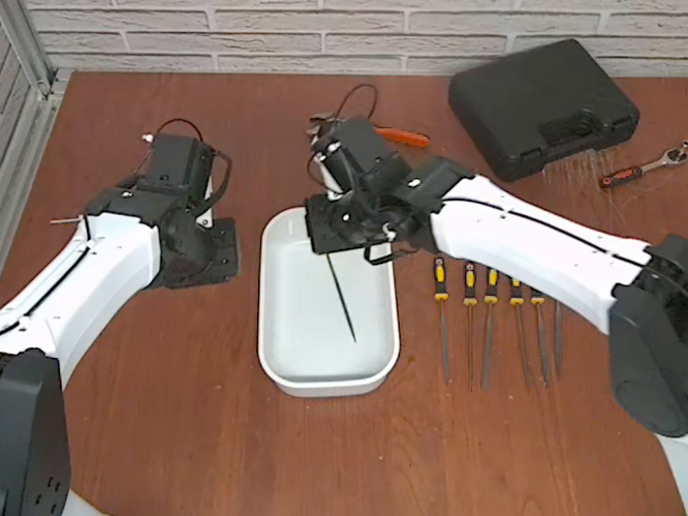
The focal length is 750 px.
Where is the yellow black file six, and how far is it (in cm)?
(470, 289), 98.3 cm
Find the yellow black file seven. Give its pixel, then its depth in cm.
(440, 271), 99.3 cm
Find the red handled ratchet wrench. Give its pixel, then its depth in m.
(624, 176), 1.098 m
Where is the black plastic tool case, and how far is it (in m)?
(526, 111), 1.127 m
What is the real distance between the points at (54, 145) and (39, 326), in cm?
71.2
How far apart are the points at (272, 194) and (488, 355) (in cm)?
37.9
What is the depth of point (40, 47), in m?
1.216
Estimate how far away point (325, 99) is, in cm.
121.5
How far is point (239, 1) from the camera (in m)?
1.161
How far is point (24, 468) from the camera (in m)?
0.439
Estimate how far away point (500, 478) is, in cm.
84.1
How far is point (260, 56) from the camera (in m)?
1.246
